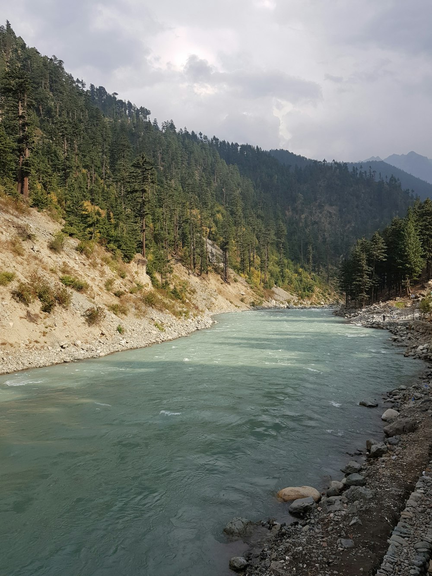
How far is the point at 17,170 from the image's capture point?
36.3 metres

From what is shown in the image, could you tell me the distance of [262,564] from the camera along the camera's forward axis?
609cm

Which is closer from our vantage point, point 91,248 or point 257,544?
point 257,544

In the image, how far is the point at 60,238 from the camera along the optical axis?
3228 centimetres

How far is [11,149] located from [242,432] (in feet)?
128

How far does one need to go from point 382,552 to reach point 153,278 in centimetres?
4368

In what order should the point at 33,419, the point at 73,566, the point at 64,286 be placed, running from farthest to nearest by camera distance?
the point at 64,286 → the point at 33,419 → the point at 73,566

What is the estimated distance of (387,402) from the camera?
15500mm

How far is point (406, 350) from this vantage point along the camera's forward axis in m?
27.3

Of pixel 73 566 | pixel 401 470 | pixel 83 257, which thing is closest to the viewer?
pixel 73 566

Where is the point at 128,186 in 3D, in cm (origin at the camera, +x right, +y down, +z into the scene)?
(-1849, -2144, 6650)

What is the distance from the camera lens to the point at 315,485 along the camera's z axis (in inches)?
352

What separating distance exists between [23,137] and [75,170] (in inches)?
1070

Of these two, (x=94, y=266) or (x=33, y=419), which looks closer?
(x=33, y=419)

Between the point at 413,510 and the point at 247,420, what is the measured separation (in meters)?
7.06

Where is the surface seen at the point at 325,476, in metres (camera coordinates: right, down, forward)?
(3.23, 5.59, 9.36)

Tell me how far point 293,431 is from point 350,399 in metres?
5.06

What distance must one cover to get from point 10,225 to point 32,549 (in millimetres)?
28712

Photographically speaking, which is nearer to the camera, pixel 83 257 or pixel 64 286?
pixel 64 286

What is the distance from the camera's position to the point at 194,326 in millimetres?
43500

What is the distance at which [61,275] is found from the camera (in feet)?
97.1

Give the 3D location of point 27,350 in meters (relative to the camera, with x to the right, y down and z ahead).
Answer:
(-13.08, 4.35, 21.98)

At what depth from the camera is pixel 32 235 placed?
98.2 feet
